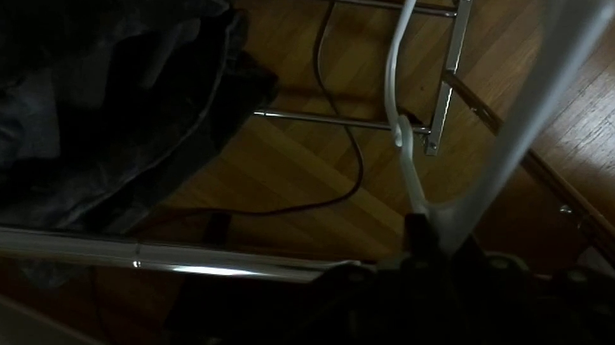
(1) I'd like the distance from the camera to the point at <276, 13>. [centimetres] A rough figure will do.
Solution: Looks like 107 centimetres.
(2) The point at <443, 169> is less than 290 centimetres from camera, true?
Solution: Yes
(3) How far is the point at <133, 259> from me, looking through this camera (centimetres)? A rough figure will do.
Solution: Maybe 32 centimetres.
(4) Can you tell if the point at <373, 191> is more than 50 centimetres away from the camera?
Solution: Yes
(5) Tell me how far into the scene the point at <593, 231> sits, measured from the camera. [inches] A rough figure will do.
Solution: 16 inches from the camera.
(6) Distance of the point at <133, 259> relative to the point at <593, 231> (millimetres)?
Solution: roughly 398 millimetres
